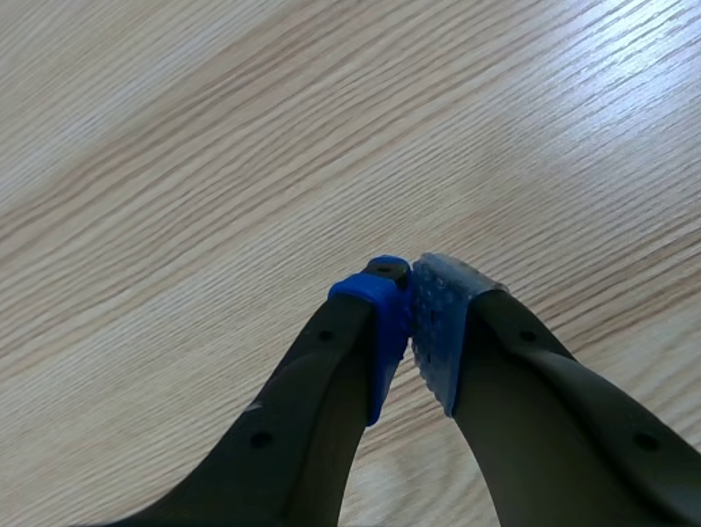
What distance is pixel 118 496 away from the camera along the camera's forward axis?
0.196 m

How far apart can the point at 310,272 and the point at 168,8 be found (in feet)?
0.473

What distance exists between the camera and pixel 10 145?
25.9cm

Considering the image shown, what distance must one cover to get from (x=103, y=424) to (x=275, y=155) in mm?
121

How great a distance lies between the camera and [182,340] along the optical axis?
7.77 inches

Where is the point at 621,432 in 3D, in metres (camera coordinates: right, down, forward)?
(0.032, 0.020, 0.062)

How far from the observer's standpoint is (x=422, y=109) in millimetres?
178

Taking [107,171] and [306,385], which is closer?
[306,385]

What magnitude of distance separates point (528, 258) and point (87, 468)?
177 millimetres

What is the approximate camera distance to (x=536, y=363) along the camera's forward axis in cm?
7.3

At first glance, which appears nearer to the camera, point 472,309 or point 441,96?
point 472,309

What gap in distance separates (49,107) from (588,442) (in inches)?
10.72

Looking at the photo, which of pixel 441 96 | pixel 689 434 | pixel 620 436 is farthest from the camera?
pixel 441 96

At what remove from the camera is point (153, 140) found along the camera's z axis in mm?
223

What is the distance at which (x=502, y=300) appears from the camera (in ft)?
0.287

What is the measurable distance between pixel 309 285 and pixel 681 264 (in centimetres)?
11.2

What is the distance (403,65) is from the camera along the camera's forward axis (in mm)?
184

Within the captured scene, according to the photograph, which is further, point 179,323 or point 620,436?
point 179,323

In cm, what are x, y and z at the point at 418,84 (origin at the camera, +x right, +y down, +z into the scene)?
(2.3, -6.1, 18.0)

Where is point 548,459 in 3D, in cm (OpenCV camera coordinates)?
(2.7, 2.7, 7.1)

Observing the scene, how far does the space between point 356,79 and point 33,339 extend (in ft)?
0.561

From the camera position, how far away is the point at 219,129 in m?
0.210

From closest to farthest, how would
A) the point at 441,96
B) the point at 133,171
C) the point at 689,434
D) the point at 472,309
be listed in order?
1. the point at 472,309
2. the point at 689,434
3. the point at 441,96
4. the point at 133,171
